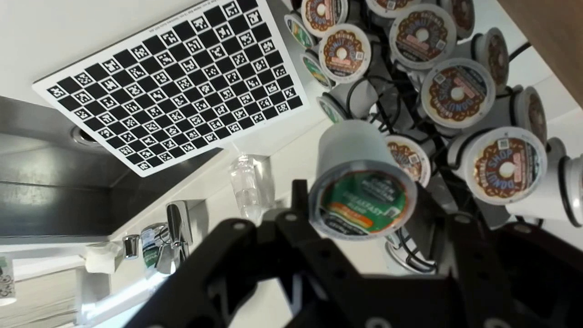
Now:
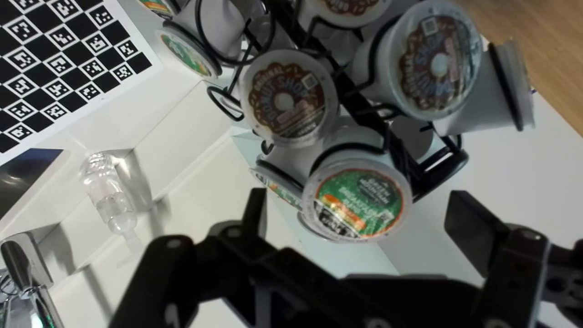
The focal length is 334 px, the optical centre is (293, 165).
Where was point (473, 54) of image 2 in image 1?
[536, 166]
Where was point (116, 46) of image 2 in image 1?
[283, 90]
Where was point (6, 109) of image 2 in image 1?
[208, 122]
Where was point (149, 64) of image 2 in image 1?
[301, 104]
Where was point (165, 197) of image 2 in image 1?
[284, 200]
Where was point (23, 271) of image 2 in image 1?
[177, 228]
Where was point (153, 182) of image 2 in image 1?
[278, 186]
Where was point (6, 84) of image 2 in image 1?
[213, 107]
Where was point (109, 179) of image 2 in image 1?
[248, 176]
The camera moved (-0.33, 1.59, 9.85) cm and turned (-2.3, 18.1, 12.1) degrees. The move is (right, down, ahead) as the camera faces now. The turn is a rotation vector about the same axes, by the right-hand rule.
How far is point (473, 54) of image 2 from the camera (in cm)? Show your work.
In image 1: (536, 166)
Lens distortion: small
Corrected for the turn = (536, 166) rotated by (2.3, -18.1, -12.1) degrees = (397, 120)
Shift in x = 397 - 473 = -76 px
Pixels from centre = 397 - 293 = 104 px
Depth = (focal length · move right - pixels from centre · move ahead) / shift = (334 · (-0.33) - 104 · 9.85) / (-76) = (-110.22 - 1024.4) / (-76) = -1134.62 / (-76) = 14.9 cm
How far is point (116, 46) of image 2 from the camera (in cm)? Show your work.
In image 1: (283, 90)
Lens distortion: small
Corrected for the turn = (283, 90) rotated by (2.3, -18.1, -12.1) degrees = (154, 86)
Shift in y = 86 - 46 = 40 px
Pixels from centre = 86 - 165 = -79 px
Depth = (focal length · move down - pixels from centre · move ahead) / shift = (334 · 1.59 - (-79) · 9.85) / 40 = (531.06 - (-778.15)) / 40 = 1309.21 / 40 = 32.7 cm
